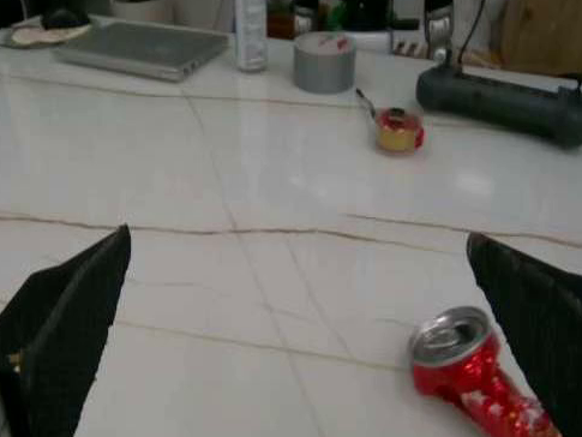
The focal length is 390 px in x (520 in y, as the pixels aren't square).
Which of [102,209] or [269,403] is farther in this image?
[102,209]

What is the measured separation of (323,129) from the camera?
1.840ft

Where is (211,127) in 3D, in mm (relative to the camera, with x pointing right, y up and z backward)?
(-116, 99, -559)

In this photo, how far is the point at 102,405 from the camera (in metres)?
0.264

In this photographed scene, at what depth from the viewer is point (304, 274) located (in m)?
0.361

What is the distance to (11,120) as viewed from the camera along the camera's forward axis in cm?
57.6

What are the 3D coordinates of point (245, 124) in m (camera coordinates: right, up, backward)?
(-0.068, 0.103, -0.567)

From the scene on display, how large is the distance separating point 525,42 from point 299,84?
164.0 centimetres

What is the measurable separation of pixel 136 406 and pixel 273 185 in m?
0.252

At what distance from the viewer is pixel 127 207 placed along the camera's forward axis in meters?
0.426

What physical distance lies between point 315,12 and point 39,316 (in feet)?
3.190

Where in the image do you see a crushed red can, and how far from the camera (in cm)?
(477, 388), 25.3 cm

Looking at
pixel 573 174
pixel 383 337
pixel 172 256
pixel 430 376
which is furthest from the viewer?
pixel 573 174

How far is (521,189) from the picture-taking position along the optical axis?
1.524 ft

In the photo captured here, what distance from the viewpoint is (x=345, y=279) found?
1.174ft

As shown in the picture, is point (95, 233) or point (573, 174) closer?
point (95, 233)

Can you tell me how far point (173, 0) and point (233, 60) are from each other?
231.2 centimetres

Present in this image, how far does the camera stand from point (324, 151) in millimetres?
517
